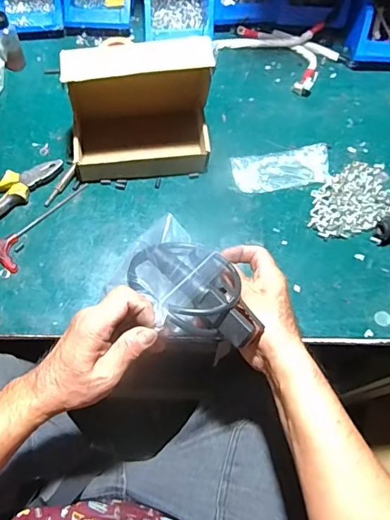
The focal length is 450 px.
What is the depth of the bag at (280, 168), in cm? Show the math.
Opposite edges: (233, 178), (328, 162)
Real size ≈ 14.7 cm
Apparent size = √((328 - 233)² + (178 - 162)²) = 96 px
Distance = focal length × real size / apparent size = 450 × 14.7 / 96 = 68.9 cm
